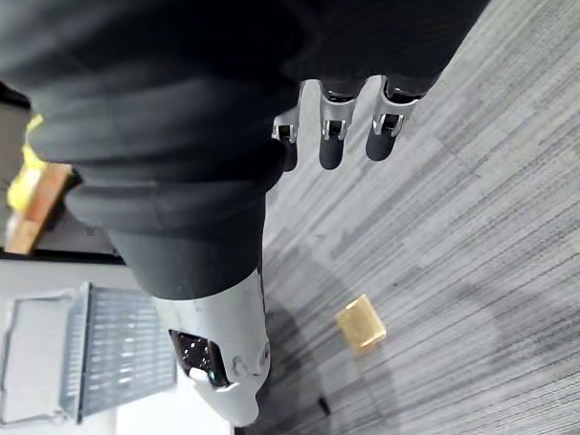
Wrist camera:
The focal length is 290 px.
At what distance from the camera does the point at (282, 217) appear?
approx. 103.2 centimetres
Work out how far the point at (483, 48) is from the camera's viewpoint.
approx. 62.0 centimetres
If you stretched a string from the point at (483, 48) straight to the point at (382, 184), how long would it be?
approx. 34.1 centimetres
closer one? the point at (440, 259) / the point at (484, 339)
the point at (484, 339)
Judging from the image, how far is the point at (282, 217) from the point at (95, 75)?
approx. 98.9 centimetres
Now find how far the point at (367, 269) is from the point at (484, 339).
approx. 28.0 centimetres
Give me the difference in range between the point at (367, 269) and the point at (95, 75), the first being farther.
approx. 69.0 centimetres
